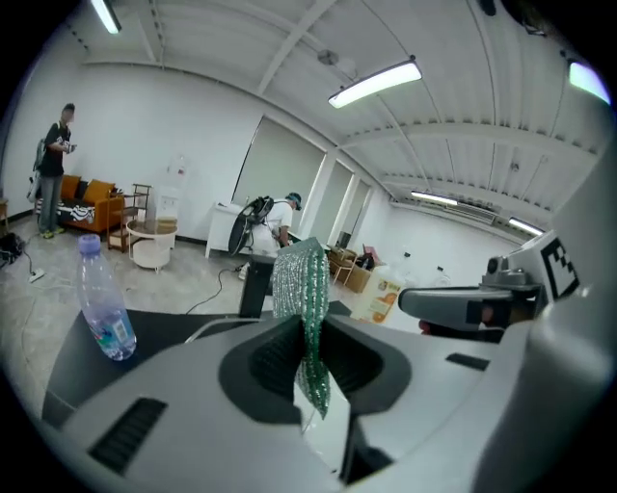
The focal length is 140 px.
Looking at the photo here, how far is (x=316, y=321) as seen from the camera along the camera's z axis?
0.305 feet

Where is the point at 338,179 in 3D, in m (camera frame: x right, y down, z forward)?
(0.735, -1.656, 3.438)

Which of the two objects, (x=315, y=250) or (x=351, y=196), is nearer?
(x=315, y=250)

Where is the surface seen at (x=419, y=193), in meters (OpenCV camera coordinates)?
(2.773, -1.314, 3.029)

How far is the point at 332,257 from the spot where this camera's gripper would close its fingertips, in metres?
3.005

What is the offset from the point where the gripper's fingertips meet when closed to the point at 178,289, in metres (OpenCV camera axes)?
(-1.323, 0.394, 1.023)

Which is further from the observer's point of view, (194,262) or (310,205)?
(310,205)

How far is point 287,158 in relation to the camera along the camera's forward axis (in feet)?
8.646

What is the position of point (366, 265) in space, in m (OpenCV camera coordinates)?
(1.131, 0.403, 2.748)

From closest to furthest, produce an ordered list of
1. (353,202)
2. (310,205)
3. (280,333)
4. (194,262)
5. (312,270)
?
(280,333)
(312,270)
(194,262)
(310,205)
(353,202)

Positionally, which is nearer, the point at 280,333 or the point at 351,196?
the point at 280,333

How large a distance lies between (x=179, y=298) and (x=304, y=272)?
161.0cm

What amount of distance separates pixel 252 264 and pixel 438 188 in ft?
13.217

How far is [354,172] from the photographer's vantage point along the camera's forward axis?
3584 mm

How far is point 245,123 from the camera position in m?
1.915

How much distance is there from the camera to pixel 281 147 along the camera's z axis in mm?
2490

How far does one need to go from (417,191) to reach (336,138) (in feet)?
8.258

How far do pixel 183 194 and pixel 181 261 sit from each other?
1069mm

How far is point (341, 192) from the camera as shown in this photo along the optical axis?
142.22 inches

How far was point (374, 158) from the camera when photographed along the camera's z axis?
3.064m

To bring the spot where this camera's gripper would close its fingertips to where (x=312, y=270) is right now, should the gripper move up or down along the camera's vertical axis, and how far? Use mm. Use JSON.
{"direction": "up", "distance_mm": 37}

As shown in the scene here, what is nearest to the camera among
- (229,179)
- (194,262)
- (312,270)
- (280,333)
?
(280,333)

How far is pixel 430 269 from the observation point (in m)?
3.541

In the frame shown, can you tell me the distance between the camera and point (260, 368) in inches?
2.08

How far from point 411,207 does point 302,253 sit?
17.329ft

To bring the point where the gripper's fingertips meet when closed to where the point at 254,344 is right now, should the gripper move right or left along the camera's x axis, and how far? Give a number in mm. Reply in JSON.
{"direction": "left", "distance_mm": 33}

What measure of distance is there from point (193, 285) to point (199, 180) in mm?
1625
